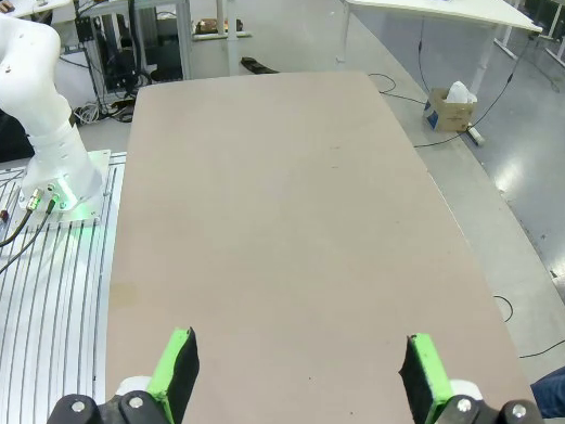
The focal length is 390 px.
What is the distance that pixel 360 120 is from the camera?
2.760 feet

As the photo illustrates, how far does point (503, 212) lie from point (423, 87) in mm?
1241

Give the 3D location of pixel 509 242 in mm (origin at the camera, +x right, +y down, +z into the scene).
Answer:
(1163, 152, 1746)

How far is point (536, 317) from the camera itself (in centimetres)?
146.4

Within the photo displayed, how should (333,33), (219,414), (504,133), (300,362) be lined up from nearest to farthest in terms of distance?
(219,414)
(300,362)
(504,133)
(333,33)

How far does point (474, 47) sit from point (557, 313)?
2.94m

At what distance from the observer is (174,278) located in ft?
1.85

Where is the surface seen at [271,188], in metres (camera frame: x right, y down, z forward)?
(-0.019, -0.043, 0.694)

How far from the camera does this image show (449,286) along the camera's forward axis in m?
0.57

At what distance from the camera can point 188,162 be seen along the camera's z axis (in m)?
0.73

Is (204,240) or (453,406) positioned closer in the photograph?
(453,406)

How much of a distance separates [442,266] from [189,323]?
408mm

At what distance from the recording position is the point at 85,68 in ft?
6.83

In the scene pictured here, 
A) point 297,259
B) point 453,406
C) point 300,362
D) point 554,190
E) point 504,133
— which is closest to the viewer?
point 453,406

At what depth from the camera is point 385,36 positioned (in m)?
3.29

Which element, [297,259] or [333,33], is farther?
[333,33]

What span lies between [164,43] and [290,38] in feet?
3.62

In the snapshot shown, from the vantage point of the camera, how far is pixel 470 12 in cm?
152.6

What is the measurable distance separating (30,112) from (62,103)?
0.292 feet

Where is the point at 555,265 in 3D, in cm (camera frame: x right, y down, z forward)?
(142.8, 27.1, 165.4)

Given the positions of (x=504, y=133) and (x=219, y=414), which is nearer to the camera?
(x=219, y=414)

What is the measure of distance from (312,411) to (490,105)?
9.444 ft

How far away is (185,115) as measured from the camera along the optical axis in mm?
832
